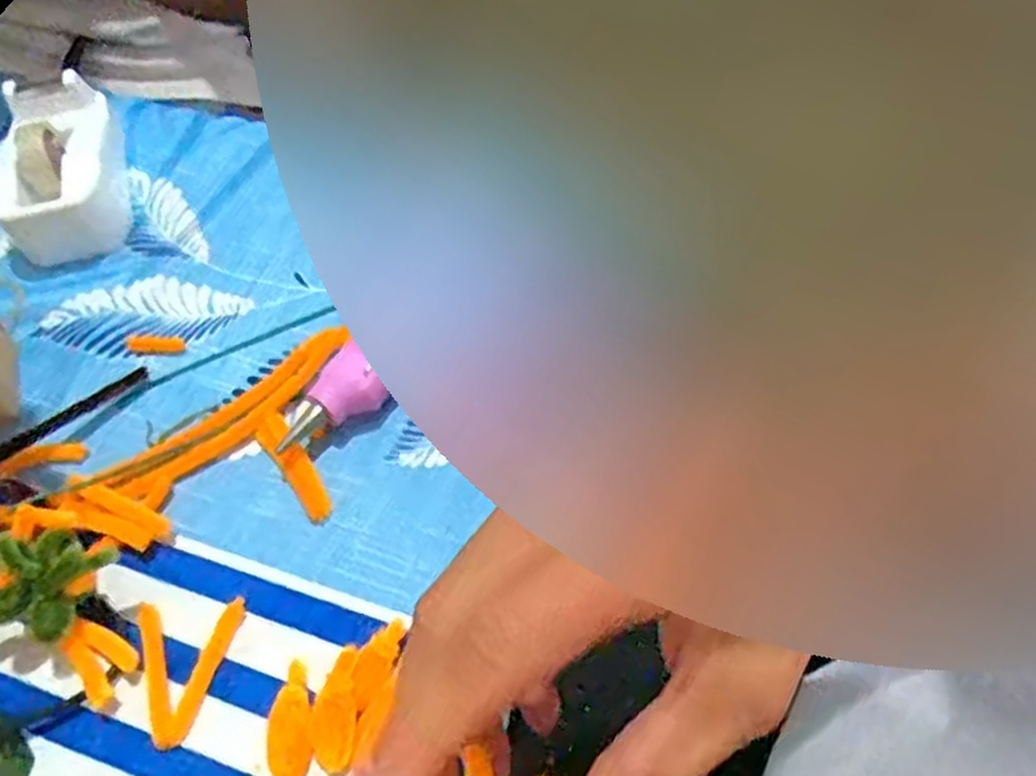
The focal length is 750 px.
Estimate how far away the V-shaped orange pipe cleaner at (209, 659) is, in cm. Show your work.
Opposite edges: (156, 608), (156, 747)
True span ≈ 5.3 cm
Apparent span = 747 - 608 = 139 px
Depth = focal length * true span / apparent span = 750 * 5.3 / 139 = 28.6 cm
